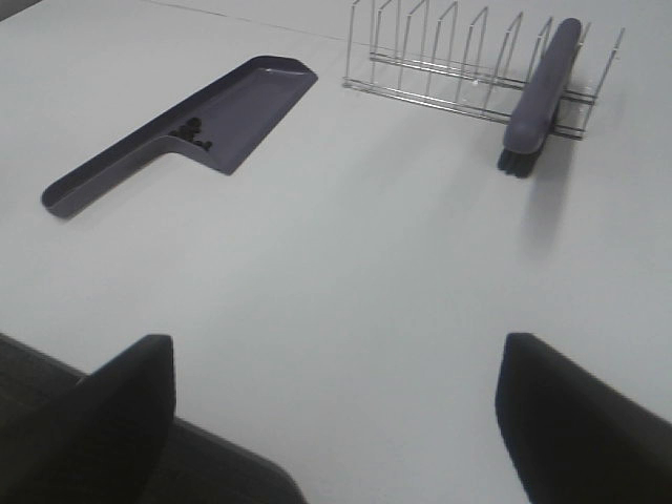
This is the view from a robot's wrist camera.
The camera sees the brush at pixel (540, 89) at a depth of 47 centimetres.
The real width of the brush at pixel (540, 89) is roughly 4 centimetres.
